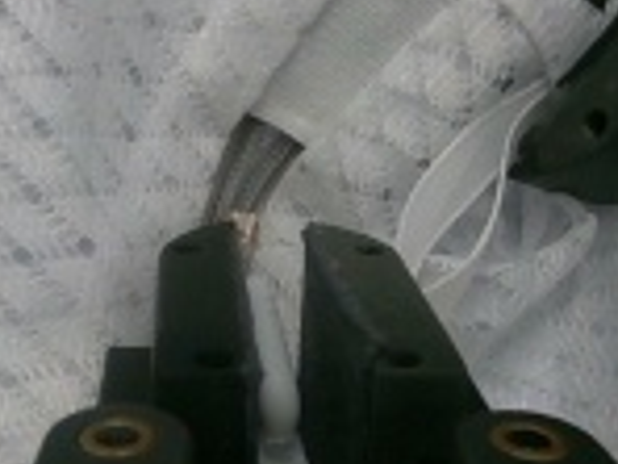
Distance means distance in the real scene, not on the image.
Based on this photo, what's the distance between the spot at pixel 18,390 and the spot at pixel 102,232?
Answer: approx 0.022 m
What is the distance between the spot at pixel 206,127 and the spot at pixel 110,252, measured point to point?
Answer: ~0.020 m
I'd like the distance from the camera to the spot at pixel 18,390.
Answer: Estimated at 0.107 m.
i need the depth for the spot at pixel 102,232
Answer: That's 0.113 m.
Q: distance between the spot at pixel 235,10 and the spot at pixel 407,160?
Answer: Just about 0.030 m.
